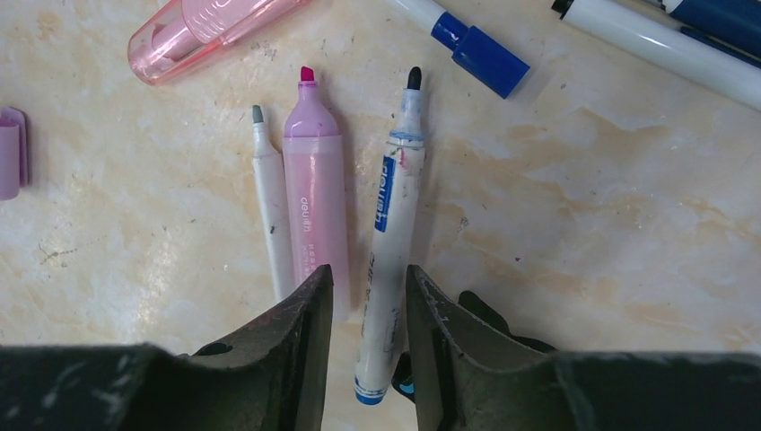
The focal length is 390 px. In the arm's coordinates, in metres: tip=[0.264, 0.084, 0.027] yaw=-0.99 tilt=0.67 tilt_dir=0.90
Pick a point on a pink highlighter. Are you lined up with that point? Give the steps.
Pink highlighter: pixel (312, 148)
Where the gripper would land, going straight down: (372, 269)
Error right in the image: about -0.022 m
Error up in the image: about 0.047 m
Image right, in the arm's axes = (cos(yaw), sin(yaw)) = (cos(-0.99), sin(-0.99)) = (0.549, -0.836)
Image up, in the arm's axes = (-sin(yaw), cos(yaw)) = (0.836, 0.549)
Move = error right * image right + error up * image up = -0.022 * (0.549, -0.836) + 0.047 * (0.836, 0.549) = (0.027, 0.044) m
Target = tip + move = (0.264, 0.084) + (0.027, 0.044) = (0.291, 0.128) m
Distance to move = sqrt(0.027^2 + 0.044^2) = 0.052 m
Lined up (within 0.02 m)? 0.052 >= 0.02, so no
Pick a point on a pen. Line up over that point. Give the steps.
Pen: pixel (405, 150)
Where the gripper would land, going straight down: (372, 269)
Error right in the image: about 0.013 m
Error up in the image: about 0.047 m
Image right, in the arm's axes = (cos(yaw), sin(yaw)) = (cos(-0.99), sin(-0.99)) = (0.549, -0.836)
Image up, in the arm's axes = (-sin(yaw), cos(yaw)) = (0.836, 0.549)
Move = error right * image right + error up * image up = 0.013 * (0.549, -0.836) + 0.047 * (0.836, 0.549) = (0.046, 0.015) m
Target = tip + move = (0.264, 0.084) + (0.046, 0.015) = (0.310, 0.099) m
Distance to move = sqrt(0.046^2 + 0.015^2) = 0.048 m
Already lined up (within 0.02 m)? 0.048 >= 0.02, so no
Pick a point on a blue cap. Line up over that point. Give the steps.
Blue cap: pixel (482, 56)
Where the gripper would land, going straight down: (372, 269)
Error right in the image: about 0.037 m
Error up in the image: about 0.076 m
Image right, in the arm's axes = (cos(yaw), sin(yaw)) = (cos(-0.99), sin(-0.99)) = (0.549, -0.836)
Image up, in the arm's axes = (-sin(yaw), cos(yaw)) = (0.836, 0.549)
Move = error right * image right + error up * image up = 0.037 * (0.549, -0.836) + 0.076 * (0.836, 0.549) = (0.084, 0.011) m
Target = tip + move = (0.264, 0.084) + (0.084, 0.011) = (0.348, 0.095) m
Distance to move = sqrt(0.084^2 + 0.011^2) = 0.085 m
Already lined up (within 0.02 m)? 0.085 >= 0.02, so no
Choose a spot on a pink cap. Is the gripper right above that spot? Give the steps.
Pink cap: pixel (14, 162)
Where the gripper would land, going straight down: (372, 269)
Error right in the image: about -0.185 m
Error up in the image: about 0.037 m
Image right, in the arm's axes = (cos(yaw), sin(yaw)) = (cos(-0.99), sin(-0.99)) = (0.549, -0.836)
Image up, in the arm's axes = (-sin(yaw), cos(yaw)) = (0.836, 0.549)
Move = error right * image right + error up * image up = -0.185 * (0.549, -0.836) + 0.037 * (0.836, 0.549) = (-0.071, 0.175) m
Target = tip + move = (0.264, 0.084) + (-0.071, 0.175) = (0.193, 0.259) m
Distance to move = sqrt((-0.071)^2 + 0.175^2) = 0.189 m
Lined up (within 0.02 m)? 0.189 >= 0.02, so no
